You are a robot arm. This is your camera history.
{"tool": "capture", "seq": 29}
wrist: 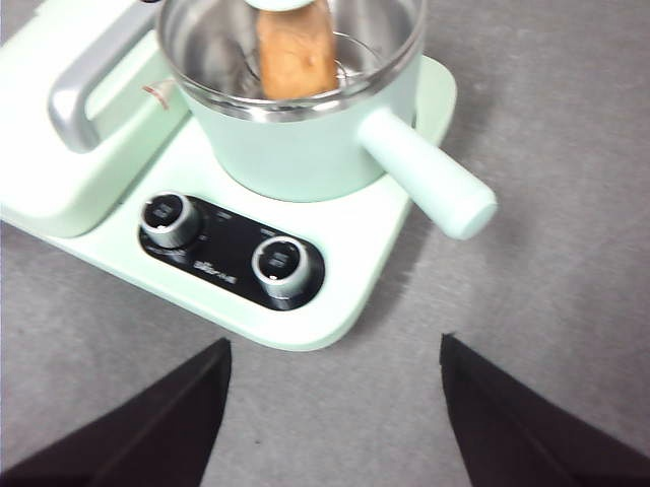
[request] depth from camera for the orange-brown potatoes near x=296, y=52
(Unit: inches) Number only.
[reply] 10.4
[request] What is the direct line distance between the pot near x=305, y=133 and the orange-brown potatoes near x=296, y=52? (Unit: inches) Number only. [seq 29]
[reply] 2.0
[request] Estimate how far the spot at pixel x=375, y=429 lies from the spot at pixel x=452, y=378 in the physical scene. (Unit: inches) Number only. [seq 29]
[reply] 8.1
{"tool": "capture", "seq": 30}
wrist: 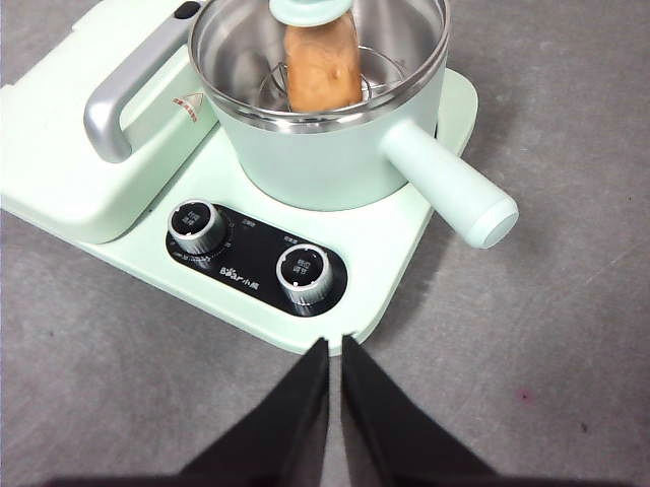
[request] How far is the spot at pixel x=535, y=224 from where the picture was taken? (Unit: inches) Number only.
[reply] 14.2
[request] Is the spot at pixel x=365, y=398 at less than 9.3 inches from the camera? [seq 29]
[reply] no
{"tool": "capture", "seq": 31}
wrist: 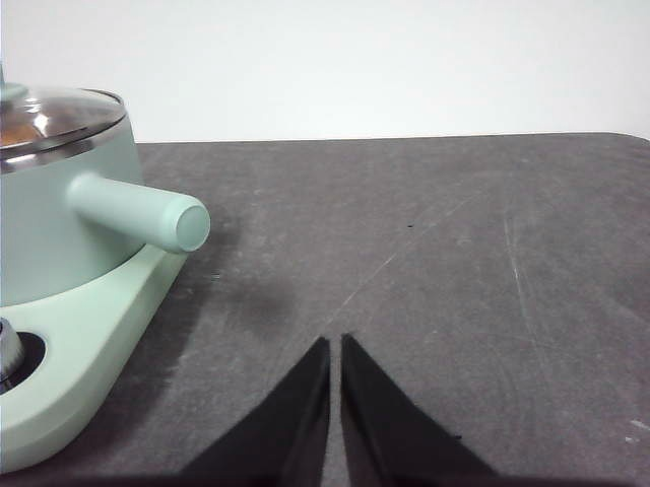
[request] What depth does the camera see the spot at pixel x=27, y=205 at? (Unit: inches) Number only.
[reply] 9.9
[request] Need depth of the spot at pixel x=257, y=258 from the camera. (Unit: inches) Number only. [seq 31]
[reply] 16.6
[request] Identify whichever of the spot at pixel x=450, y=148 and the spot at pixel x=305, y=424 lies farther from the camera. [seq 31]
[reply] spot at pixel x=450, y=148
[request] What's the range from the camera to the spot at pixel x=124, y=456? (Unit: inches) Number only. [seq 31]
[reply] 9.7
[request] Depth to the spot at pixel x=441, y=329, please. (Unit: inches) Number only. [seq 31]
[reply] 13.0
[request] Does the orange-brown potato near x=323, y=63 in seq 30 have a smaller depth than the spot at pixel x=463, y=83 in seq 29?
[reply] yes
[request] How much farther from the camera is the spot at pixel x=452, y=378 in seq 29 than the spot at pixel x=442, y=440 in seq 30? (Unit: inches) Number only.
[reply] 1.3
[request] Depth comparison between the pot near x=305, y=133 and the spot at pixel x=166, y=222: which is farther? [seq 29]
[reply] spot at pixel x=166, y=222
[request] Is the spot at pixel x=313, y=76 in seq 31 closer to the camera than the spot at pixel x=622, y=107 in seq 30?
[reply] no
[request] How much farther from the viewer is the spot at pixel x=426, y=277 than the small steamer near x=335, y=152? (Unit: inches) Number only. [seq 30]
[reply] 3.3
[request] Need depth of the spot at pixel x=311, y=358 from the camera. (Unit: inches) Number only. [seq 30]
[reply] 4.2
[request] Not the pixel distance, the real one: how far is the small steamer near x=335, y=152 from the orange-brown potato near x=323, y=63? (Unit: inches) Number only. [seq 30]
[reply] 2.2
